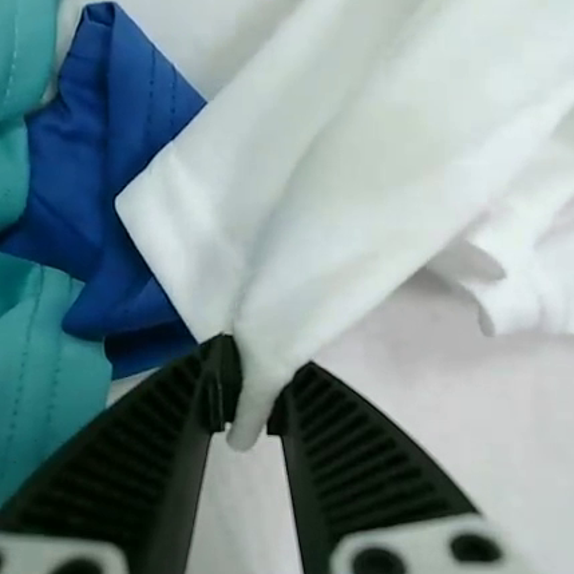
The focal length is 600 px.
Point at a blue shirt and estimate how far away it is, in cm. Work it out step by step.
Position in the image: (119, 151)
Opposite edges: (88, 340), (101, 3)
Size in pixels = √((101 - 88)² + (340 - 3)²) = 337 px
Physical size ≈ 8.6 cm
Distance from the camera = focal length · physical size / size in pixels = 600 · 8.6 / 337 = 15.3 cm
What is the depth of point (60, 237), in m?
0.160
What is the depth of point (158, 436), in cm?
10.0
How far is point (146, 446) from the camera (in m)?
0.097
